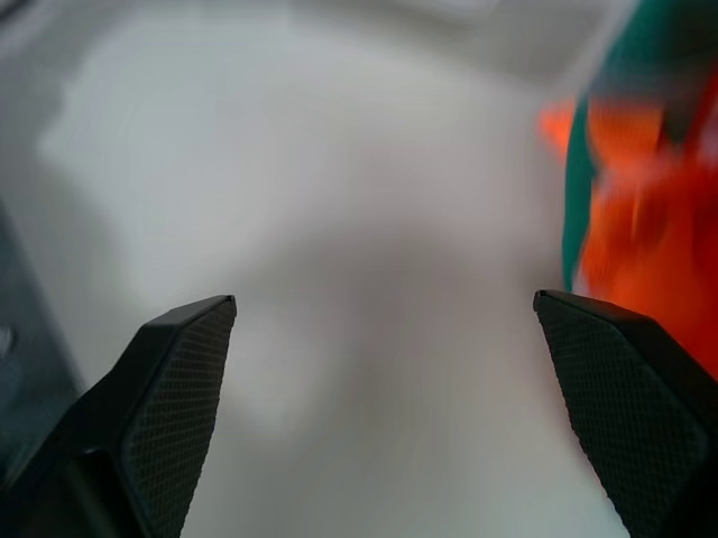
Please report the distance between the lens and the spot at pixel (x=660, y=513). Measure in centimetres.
6.3
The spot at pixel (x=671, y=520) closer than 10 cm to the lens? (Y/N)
Y
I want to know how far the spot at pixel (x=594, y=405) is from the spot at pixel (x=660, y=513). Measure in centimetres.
1.9
